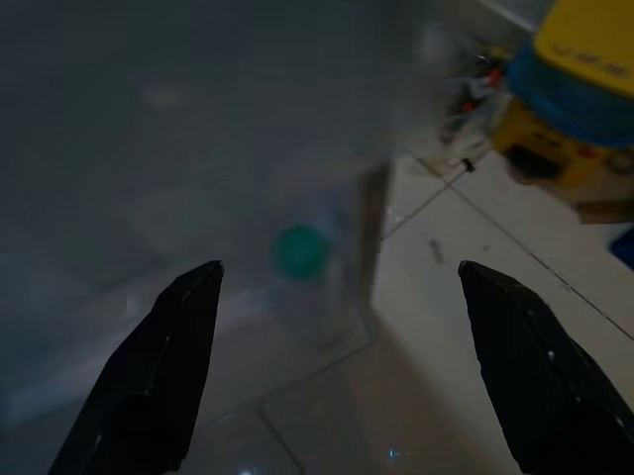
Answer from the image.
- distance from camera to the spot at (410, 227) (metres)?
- 0.879 m
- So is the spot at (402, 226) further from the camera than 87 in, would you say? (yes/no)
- no
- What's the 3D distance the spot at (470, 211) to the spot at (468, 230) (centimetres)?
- 4.6 cm
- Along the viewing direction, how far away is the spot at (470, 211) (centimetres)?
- 88.3 cm
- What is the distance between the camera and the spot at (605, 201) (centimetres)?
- 86.2 cm
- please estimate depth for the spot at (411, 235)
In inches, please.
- 34.3 in
